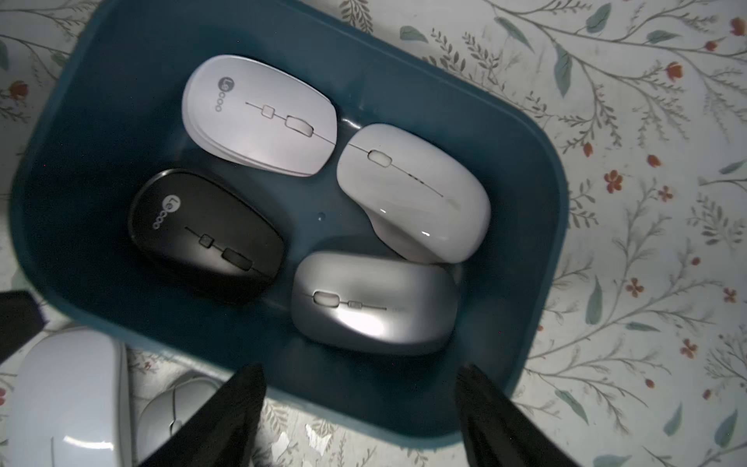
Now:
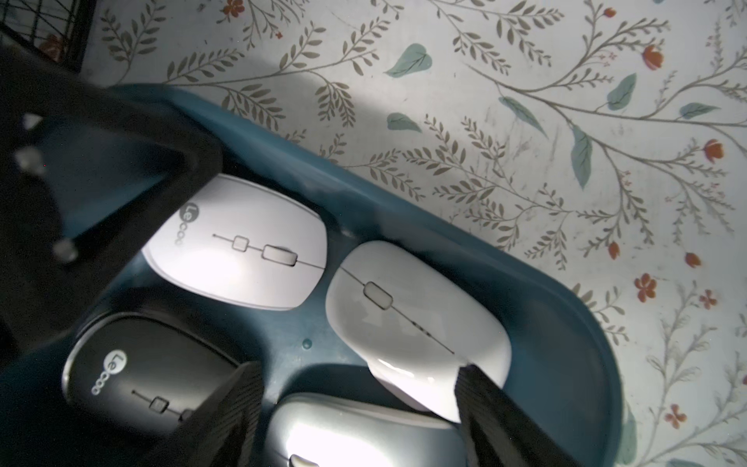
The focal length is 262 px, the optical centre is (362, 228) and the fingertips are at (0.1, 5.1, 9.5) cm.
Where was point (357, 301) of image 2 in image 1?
[363, 165]
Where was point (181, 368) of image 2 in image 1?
[223, 216]
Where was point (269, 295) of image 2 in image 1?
[291, 160]
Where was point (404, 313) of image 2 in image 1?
[401, 168]
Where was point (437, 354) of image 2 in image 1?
[429, 197]
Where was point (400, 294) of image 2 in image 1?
[398, 155]
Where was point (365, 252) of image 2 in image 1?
[367, 132]
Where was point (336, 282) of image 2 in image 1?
[344, 155]
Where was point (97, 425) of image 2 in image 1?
[156, 260]
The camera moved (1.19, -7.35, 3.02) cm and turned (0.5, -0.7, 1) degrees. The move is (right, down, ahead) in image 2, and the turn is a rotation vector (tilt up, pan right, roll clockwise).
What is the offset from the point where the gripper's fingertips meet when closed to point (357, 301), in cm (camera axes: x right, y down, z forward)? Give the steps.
Match in image 1: (363, 165)
Lens distortion: small
Without the rotation = (363, 165) rotated by (-0.5, 0.7, -1) degrees = (365, 167)
Parallax in y = 167 - 301 = -134 px
Pixels from centre = 167 - 228 = -61 px
Depth = (focal length * move down - pixels from centre * move ahead) / parallax = (262 * (-7.35) - (-61) * 3.02) / (-134) = (-1925.7 - (-184.22)) / (-134) = -1741.48 / (-134) = 13.0 cm
Right of the camera: about -0.2 cm
Down from the camera: about 3.4 cm
Offset = (right, down, depth) - fingertips = (-0.2, 3.4, 13.0) - (0.1, 5.1, 9.5) = (-0.3, -1.7, 3.5) cm
Between the fingers? no
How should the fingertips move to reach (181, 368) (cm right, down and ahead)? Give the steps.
Match in image 1: (223, 216)
Lens distortion: small
Without the rotation = (223, 216) rotated by (-0.5, 0.7, -1) degrees = (227, 221)
Parallax in y = 221 - 368 = -147 px
Pixels from centre = 221 - 228 = -7 px
Depth = (focal length * move down - pixels from centre * move ahead) / parallax = (262 * (-7.35) - (-7) * 3.02) / (-147) = (-1925.7 - (-21.14)) / (-147) = -1904.56 / (-147) = 13.0 cm
Right of the camera: about -9.0 cm
Down from the camera: about 6.5 cm
Offset = (right, down, depth) - fingertips = (-9.0, 6.5, 13.0) - (0.1, 5.1, 9.5) = (-9.1, 1.4, 3.5) cm
Between the fingers? no
